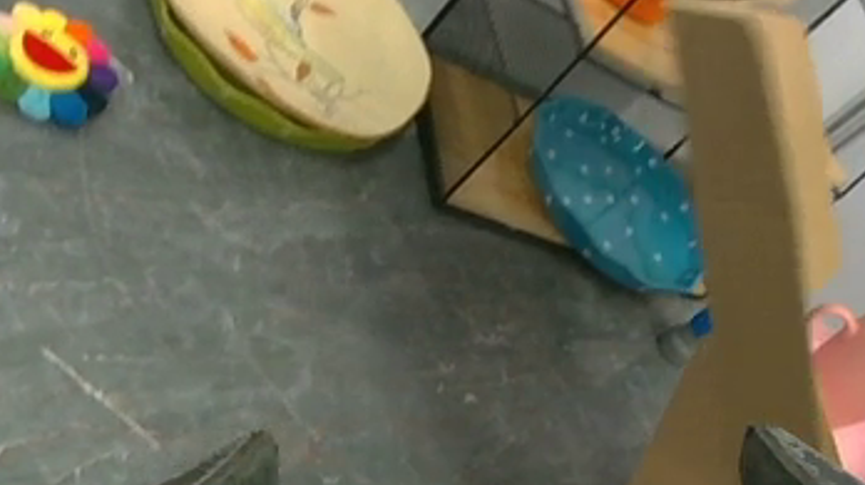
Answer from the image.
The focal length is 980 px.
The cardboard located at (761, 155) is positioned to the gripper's right.
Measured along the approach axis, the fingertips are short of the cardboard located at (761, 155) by 6.7 inches.
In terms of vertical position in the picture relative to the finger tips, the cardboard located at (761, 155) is further up.
